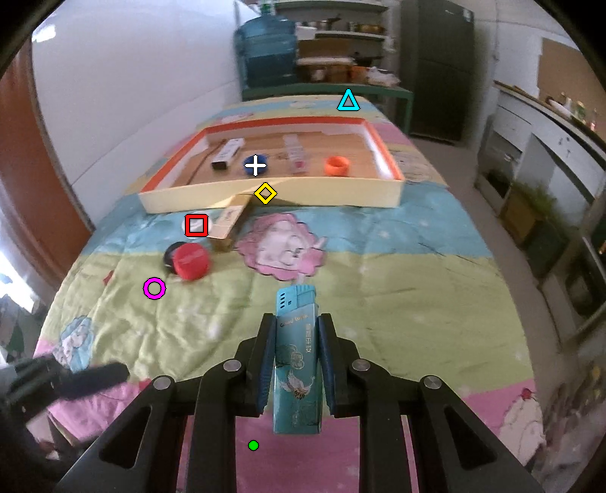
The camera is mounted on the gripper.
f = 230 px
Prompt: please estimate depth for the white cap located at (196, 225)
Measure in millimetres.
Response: approx. 205 mm

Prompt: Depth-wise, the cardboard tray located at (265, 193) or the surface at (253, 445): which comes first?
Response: the surface at (253, 445)

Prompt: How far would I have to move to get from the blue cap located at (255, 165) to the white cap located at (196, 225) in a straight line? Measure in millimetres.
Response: approx. 127 mm

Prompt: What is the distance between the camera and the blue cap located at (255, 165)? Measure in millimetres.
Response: approx. 285 mm

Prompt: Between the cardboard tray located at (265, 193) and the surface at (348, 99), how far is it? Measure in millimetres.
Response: approx. 638 mm

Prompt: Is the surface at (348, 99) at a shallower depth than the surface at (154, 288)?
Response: nope

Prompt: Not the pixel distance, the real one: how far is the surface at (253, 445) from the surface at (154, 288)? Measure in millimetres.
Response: approx. 149 mm

